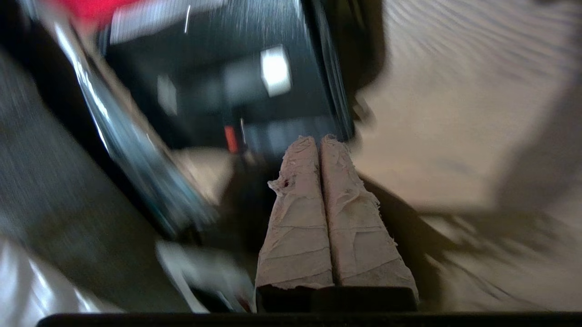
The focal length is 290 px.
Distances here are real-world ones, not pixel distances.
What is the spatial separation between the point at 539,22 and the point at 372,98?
22.0 cm

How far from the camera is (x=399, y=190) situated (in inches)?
23.21

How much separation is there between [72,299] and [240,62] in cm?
69.2

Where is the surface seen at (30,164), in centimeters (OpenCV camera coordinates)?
(-53.6, -0.2, 59.3)

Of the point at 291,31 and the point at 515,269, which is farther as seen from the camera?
the point at 515,269

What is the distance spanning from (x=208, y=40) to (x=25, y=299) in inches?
25.78

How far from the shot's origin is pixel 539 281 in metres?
0.62

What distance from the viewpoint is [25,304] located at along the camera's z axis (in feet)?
1.92

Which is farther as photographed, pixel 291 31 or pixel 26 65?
pixel 26 65

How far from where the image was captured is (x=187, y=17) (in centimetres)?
31.4

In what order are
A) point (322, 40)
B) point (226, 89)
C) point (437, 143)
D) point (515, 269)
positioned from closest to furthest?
point (322, 40)
point (226, 89)
point (437, 143)
point (515, 269)

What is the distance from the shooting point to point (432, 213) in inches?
23.62

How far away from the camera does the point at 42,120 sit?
0.61 metres

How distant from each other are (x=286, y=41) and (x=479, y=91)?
0.30 m

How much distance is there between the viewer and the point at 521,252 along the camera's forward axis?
1.935 ft

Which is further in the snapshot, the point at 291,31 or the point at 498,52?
the point at 498,52

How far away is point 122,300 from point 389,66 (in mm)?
849

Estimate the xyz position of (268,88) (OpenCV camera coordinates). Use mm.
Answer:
(-29, -89, 344)

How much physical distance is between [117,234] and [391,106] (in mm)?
733

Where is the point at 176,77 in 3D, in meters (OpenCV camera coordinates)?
(-0.151, -0.113, 0.378)

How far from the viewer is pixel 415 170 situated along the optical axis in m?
0.54

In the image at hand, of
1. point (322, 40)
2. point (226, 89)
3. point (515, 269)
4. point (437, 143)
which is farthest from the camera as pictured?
point (515, 269)

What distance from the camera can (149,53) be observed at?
365 mm
